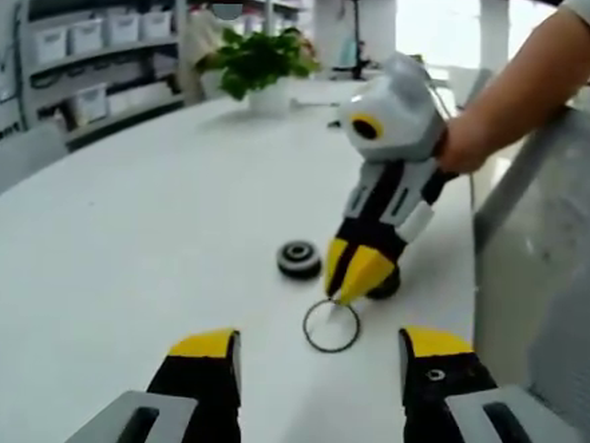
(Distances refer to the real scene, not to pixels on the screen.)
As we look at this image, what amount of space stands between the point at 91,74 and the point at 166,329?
273.4 centimetres

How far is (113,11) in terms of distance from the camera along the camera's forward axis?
1.638 m

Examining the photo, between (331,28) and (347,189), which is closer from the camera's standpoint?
(347,189)

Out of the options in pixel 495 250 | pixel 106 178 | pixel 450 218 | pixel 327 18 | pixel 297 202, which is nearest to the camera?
pixel 495 250

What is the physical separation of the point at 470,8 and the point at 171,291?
5.539m

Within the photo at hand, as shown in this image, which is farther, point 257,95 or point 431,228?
point 257,95

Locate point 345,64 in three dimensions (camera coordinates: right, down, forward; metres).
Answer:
(0.381, -1.210, 1.942)

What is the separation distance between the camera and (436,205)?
36.0 centimetres

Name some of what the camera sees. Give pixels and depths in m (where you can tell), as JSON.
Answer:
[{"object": "wheel", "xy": [299, 258], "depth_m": 0.266}, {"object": "ring", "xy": [307, 329]}]

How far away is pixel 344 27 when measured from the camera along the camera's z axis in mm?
4009

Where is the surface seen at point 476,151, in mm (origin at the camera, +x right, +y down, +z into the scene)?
(167, -62, 218)

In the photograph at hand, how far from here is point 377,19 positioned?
3.977 m

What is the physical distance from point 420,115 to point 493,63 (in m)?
5.209

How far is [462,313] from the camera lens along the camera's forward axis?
20.9cm

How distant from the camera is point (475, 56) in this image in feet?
11.457

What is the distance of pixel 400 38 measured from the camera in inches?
155.78

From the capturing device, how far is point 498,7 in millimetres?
2830

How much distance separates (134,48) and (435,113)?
2.435 metres
